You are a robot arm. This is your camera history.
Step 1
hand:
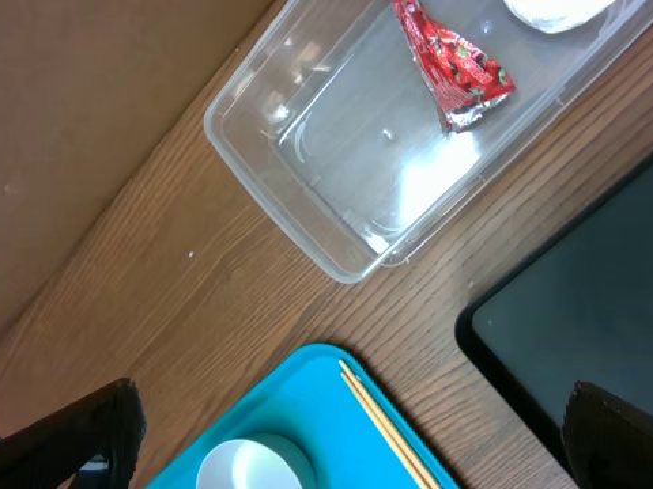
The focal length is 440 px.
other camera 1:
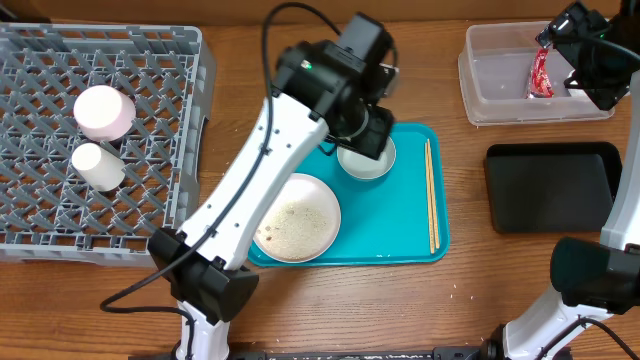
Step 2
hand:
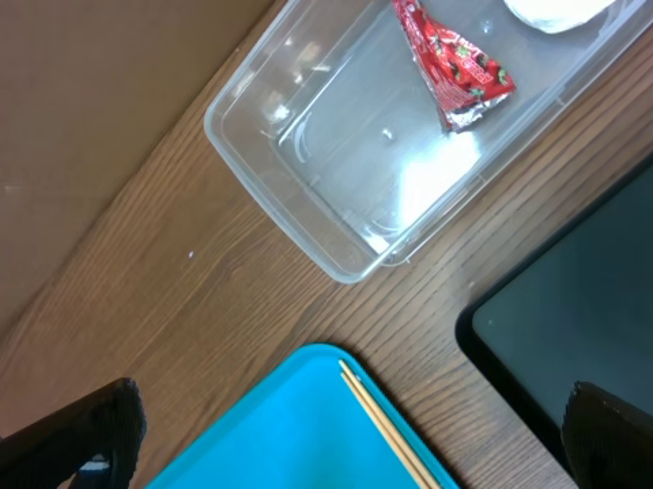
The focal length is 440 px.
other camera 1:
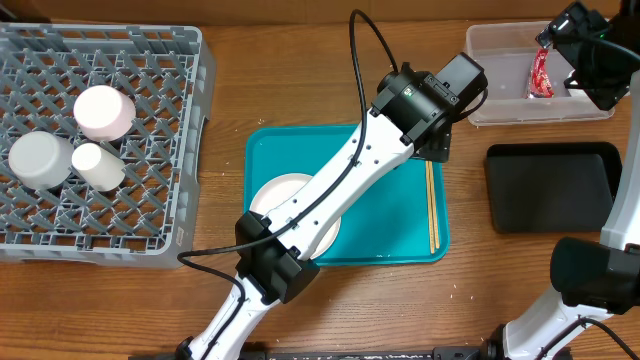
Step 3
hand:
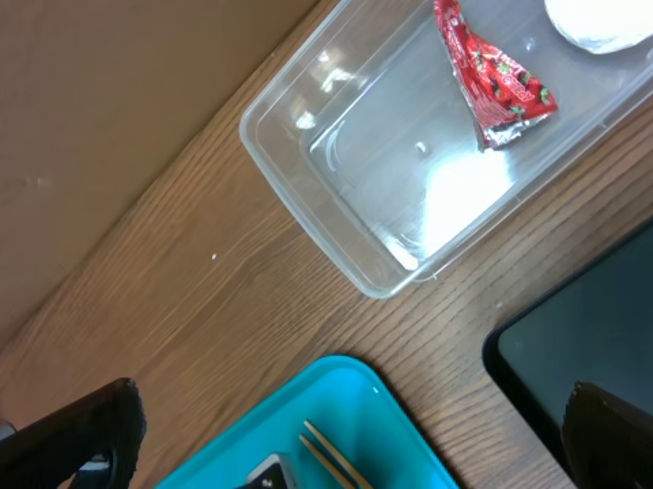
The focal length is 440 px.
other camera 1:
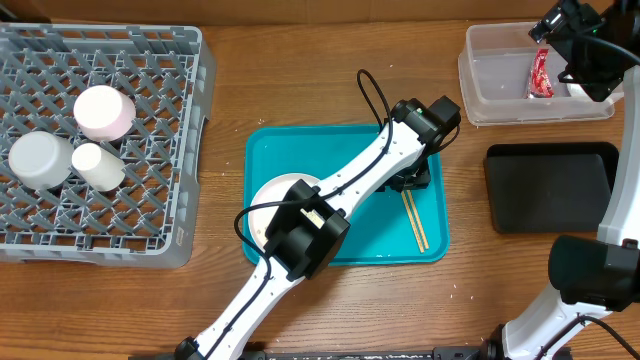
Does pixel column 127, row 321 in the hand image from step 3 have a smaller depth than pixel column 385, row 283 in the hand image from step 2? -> No.
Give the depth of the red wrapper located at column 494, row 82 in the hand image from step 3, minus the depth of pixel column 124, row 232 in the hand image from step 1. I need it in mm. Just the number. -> -172
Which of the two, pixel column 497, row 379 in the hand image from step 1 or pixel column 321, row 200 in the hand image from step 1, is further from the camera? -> pixel column 321, row 200 in the hand image from step 1
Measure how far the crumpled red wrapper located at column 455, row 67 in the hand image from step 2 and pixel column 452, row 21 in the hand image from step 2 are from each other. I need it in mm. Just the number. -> 50
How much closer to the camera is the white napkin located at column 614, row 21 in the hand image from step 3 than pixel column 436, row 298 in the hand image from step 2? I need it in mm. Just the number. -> 86
